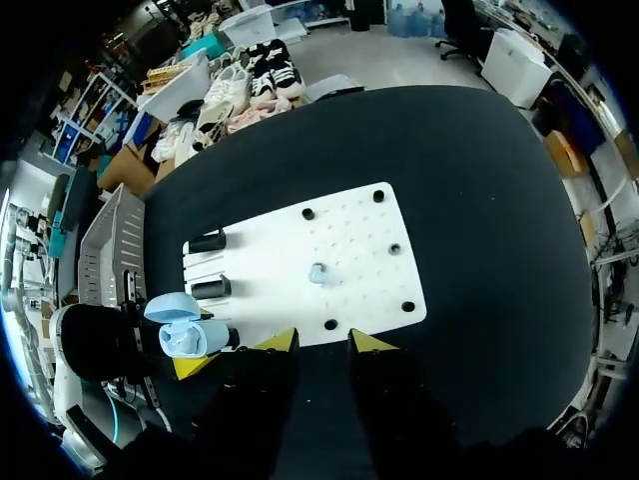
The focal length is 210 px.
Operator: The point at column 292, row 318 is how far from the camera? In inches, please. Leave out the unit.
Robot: 8.6
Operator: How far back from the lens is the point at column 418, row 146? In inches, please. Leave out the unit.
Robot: 9.3
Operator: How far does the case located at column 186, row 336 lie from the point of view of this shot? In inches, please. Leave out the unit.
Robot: 4.0
